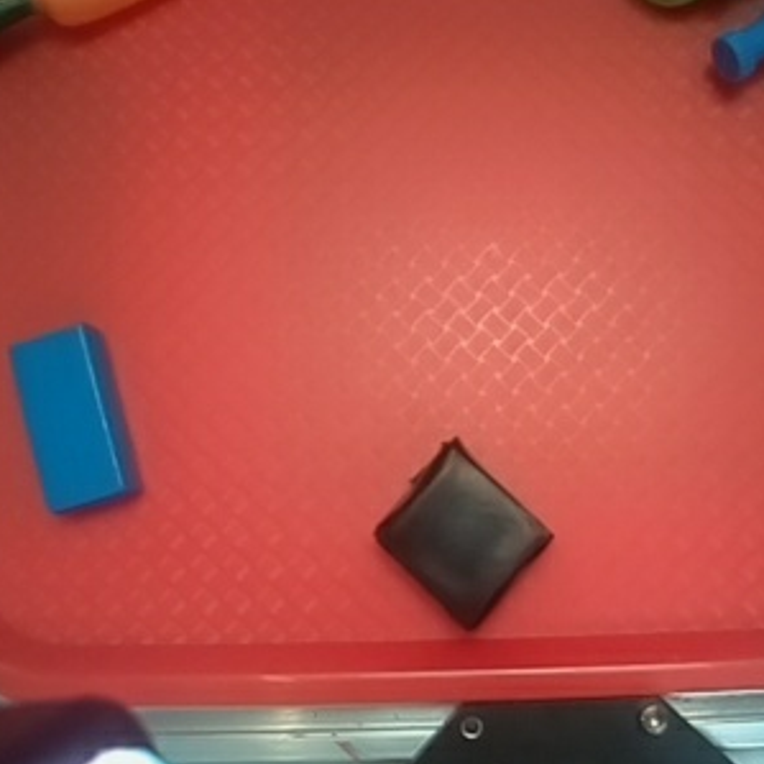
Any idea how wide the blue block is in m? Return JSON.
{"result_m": 0.034}
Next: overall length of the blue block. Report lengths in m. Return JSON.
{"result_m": 0.062}
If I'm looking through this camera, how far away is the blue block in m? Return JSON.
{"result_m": 0.284}
